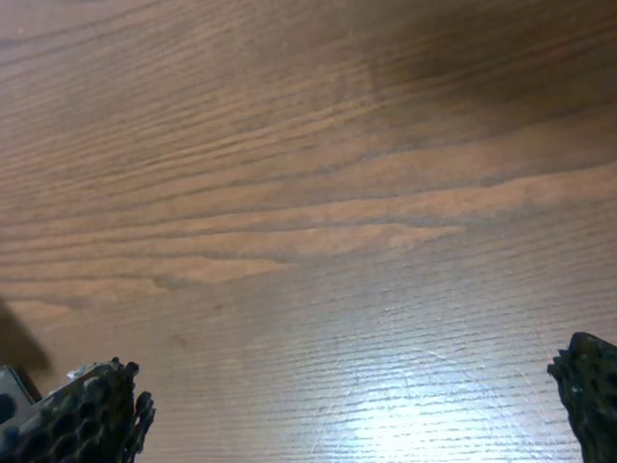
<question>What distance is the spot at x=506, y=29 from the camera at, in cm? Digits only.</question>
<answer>22.8</answer>
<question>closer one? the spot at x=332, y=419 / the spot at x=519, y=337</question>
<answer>spot at x=519, y=337</answer>
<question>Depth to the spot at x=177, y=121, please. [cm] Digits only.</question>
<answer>30.0</answer>
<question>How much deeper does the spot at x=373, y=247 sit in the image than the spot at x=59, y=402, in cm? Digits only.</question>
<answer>17.7</answer>
